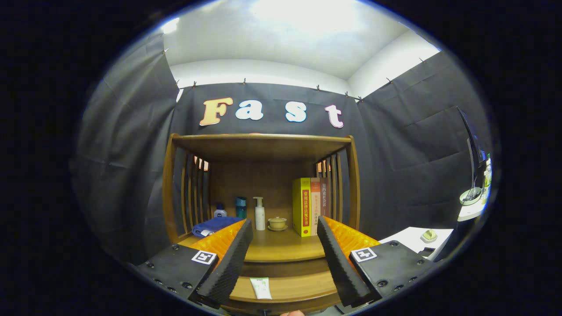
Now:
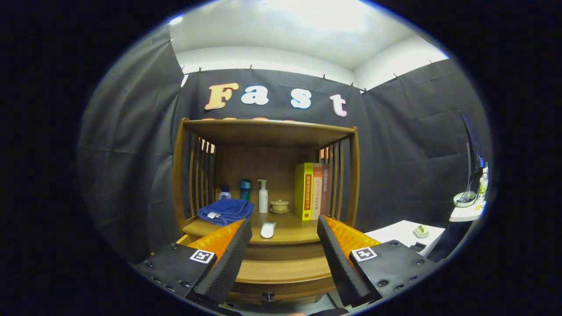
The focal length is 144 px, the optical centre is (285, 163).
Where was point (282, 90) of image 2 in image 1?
[276, 104]
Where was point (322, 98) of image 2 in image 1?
[317, 109]
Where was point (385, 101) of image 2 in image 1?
[380, 108]
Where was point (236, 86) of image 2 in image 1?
[230, 101]
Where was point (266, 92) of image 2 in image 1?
[260, 107]
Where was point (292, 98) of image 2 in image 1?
[287, 112]
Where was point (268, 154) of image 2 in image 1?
[262, 170]
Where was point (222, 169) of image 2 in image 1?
[217, 186]
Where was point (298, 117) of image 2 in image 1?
[293, 130]
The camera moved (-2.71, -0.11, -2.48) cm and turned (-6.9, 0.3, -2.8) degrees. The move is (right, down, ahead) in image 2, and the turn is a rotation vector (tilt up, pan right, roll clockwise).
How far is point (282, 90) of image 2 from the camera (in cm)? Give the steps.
Same point in image 1: (276, 104)
Lens distortion: too large to triangulate
Depth: about 122.2 cm
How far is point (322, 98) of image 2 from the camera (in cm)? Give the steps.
Same point in image 1: (317, 109)
Lens distortion: too large to triangulate
Depth: about 133.7 cm
